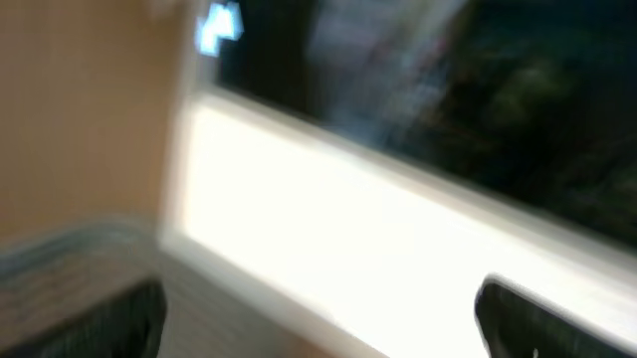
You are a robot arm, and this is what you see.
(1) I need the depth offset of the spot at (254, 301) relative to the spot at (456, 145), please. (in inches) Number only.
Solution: 7.0
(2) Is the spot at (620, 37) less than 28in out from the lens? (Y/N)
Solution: Y
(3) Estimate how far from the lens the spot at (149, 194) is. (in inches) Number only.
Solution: 29.7
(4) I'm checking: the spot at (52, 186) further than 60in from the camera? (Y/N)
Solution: N
